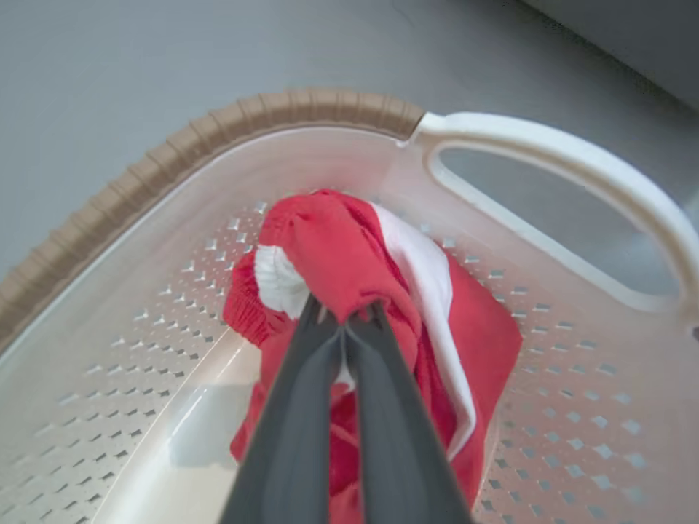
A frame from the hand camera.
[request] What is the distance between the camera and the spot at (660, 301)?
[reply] Approximately 114 mm.
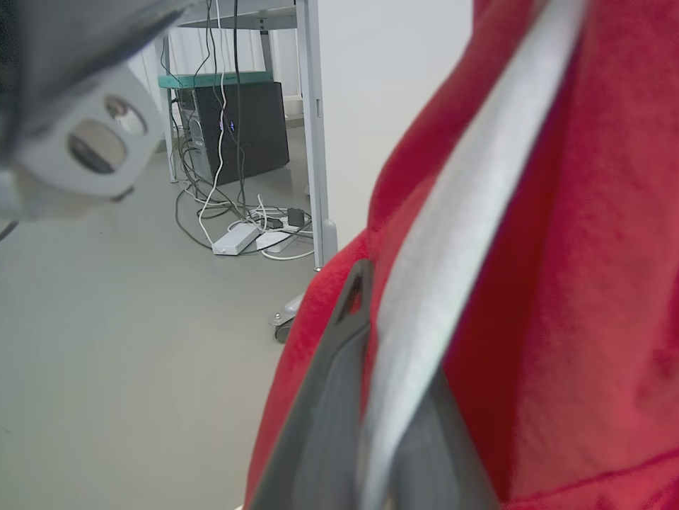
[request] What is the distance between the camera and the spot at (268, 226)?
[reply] Approximately 1356 mm.
